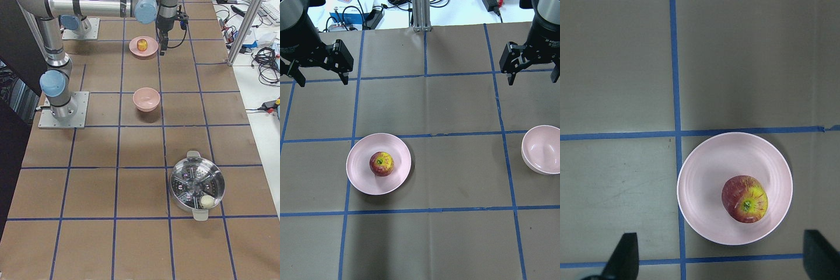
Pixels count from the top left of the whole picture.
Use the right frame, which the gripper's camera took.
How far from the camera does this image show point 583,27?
1.453ft

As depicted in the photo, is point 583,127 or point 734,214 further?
point 583,127

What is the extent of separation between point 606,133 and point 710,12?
26.9 cm

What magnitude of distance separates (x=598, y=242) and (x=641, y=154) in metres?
0.183

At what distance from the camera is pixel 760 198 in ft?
1.366

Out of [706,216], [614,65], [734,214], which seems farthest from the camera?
[706,216]

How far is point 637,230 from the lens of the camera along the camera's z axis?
0.492 meters

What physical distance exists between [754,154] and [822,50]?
210 mm

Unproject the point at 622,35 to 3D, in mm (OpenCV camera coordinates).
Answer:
(-128, -173, 447)

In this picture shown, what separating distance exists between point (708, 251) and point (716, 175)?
0.482 ft

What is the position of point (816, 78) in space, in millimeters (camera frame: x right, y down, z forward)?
(200, -106, 465)

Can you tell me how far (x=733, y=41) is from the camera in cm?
45.3

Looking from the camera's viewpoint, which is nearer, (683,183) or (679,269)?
(683,183)

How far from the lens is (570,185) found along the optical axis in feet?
1.565

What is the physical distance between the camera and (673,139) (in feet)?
1.549

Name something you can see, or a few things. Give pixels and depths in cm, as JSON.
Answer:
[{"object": "apple", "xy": [745, 199], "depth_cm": 41.4}]

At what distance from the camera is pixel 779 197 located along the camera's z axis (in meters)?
0.475

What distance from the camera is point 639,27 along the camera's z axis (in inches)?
17.54
